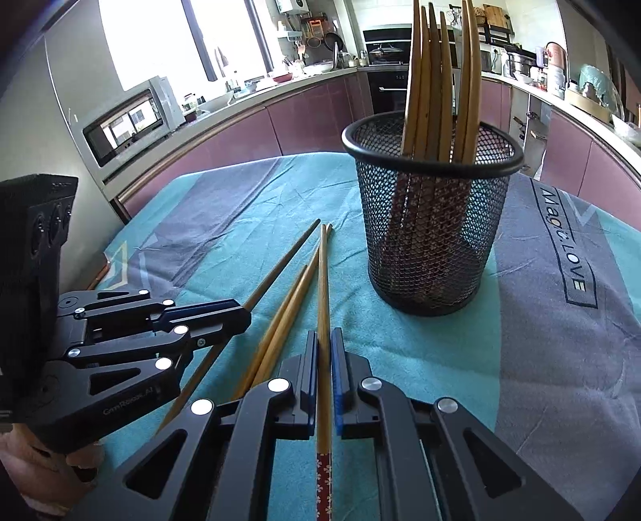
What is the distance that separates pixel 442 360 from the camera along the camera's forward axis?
11.5 centimetres

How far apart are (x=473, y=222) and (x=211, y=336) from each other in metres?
0.136

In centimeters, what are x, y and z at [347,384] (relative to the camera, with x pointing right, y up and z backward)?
(0.9, -3.7, -7.9)

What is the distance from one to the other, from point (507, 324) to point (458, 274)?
0.172 ft

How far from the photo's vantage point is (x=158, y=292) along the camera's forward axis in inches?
7.88

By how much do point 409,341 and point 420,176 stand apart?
0.290 ft

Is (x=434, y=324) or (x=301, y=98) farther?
(x=301, y=98)

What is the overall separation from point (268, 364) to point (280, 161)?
26.8 cm

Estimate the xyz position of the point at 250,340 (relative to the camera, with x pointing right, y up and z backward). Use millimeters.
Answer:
(-46, -40, -149)

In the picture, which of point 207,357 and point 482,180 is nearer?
point 482,180

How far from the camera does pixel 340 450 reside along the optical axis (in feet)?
0.317

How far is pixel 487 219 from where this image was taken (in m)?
0.085

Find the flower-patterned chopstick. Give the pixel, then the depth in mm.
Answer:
[323,305], 138 mm

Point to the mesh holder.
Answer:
[433,224]

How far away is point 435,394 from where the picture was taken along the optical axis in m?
0.104

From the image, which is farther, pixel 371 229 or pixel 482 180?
pixel 371 229

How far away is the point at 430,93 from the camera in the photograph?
0.103 meters

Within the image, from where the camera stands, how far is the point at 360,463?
9.0 cm

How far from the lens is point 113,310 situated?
4.06 inches
